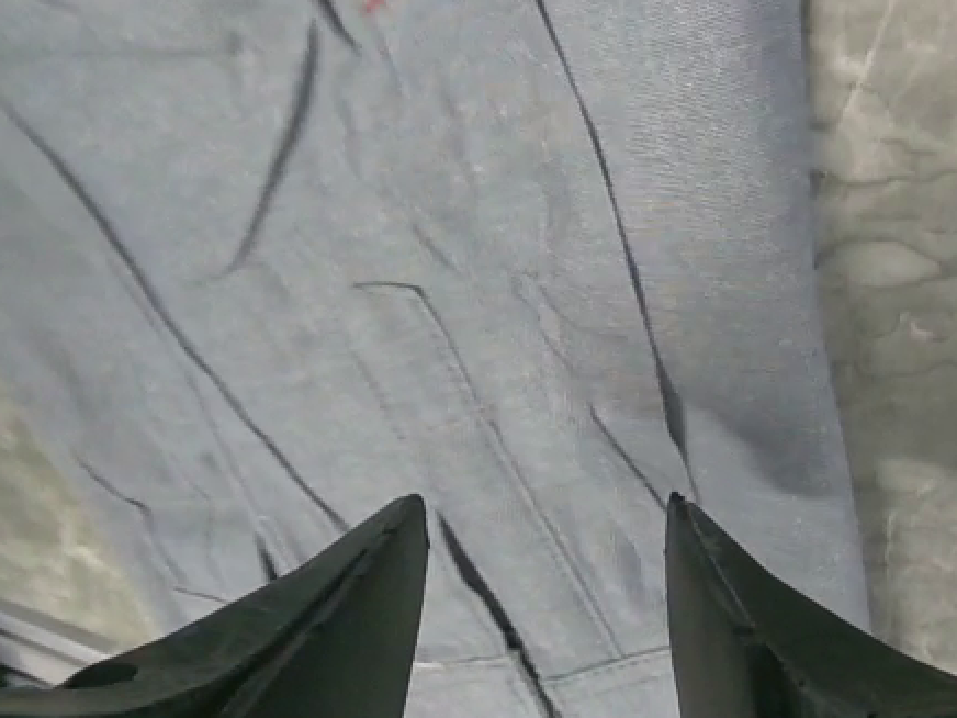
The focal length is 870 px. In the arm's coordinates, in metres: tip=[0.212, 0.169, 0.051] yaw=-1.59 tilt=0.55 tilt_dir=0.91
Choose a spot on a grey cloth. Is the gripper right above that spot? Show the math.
Grey cloth: pixel (332, 203)
Where the gripper would land: (635, 409)
Error right in the image ≈ -0.072 m
Error up in the image ≈ 0.035 m
Image right, in the arm's axes = (cos(yaw), sin(yaw)) = (cos(-1.59), sin(-1.59)) = (-0.019, -1.000)
Image up, in the arm's axes = (-sin(yaw), cos(yaw)) = (1.000, -0.019)
Move = error right × image right + error up × image up = -0.072 × (-0.019, -1.000) + 0.035 × (1.000, -0.019) = (0.036, 0.071) m
Target = tip + move = (0.212, 0.169) + (0.036, 0.071) = (0.248, 0.240) m
Length of the move = √(0.036² + 0.071²) = 0.080 m
Lined up (within 0.02 m)? 0.080 ≥ 0.02, so no
